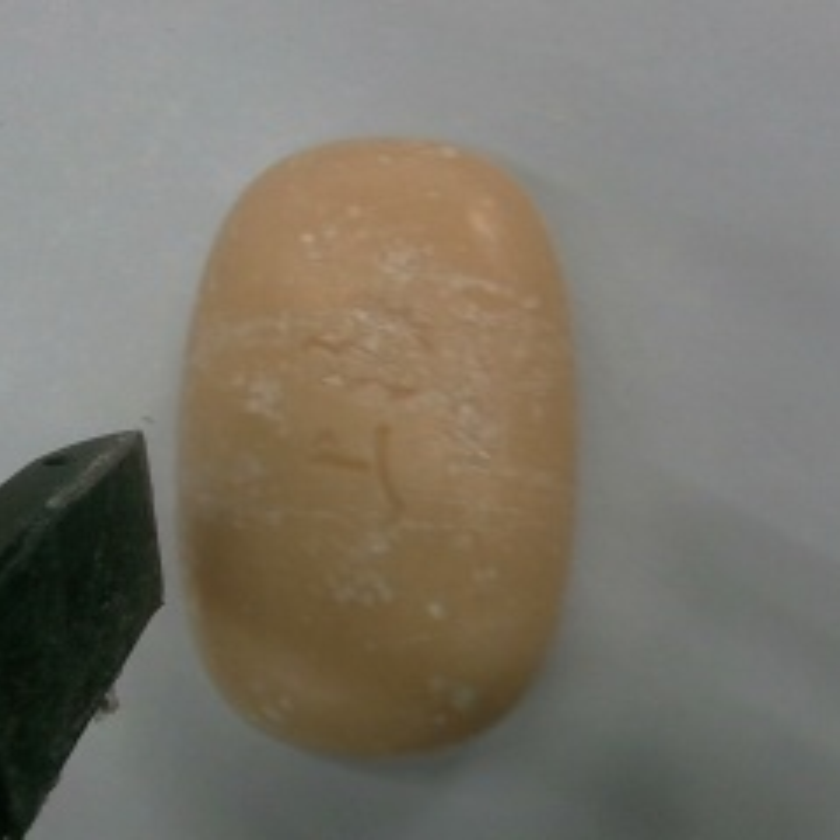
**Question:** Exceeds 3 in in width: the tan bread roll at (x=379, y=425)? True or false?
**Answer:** false

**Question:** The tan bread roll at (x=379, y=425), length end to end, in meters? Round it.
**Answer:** Probably 0.09 m.

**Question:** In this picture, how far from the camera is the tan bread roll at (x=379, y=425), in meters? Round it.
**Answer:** About 0.10 m.

